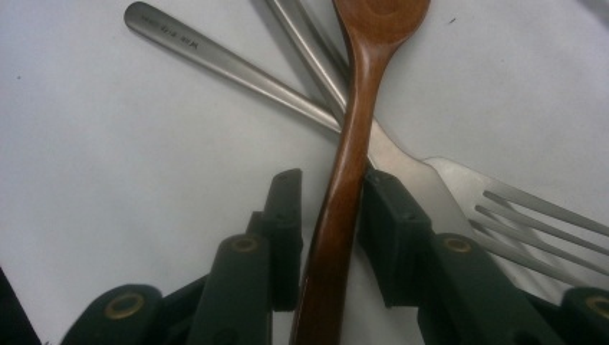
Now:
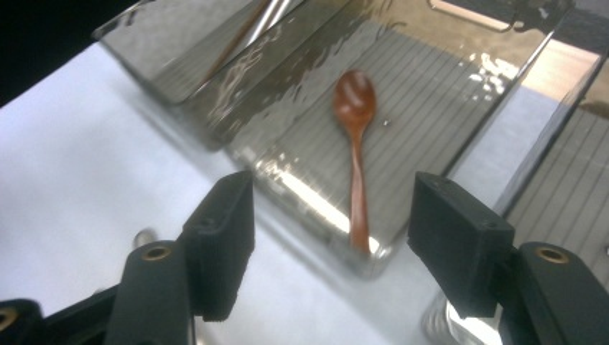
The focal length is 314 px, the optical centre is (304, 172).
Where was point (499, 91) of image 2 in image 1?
out of view
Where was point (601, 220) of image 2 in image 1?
out of view
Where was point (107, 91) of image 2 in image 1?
out of view
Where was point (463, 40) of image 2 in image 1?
out of view
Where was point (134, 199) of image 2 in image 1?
out of view
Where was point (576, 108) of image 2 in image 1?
out of view
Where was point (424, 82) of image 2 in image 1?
out of view
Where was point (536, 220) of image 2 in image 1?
out of view
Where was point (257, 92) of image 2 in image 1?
out of view
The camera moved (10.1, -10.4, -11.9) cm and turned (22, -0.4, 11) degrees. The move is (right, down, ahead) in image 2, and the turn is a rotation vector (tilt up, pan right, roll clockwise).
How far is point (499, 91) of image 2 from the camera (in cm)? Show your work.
Match in image 1: out of view, so can't triangulate
Estimated depth ~ 29.6 cm
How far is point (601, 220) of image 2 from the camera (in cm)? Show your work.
Match in image 1: out of view, so can't triangulate
Estimated depth ~ 23.2 cm
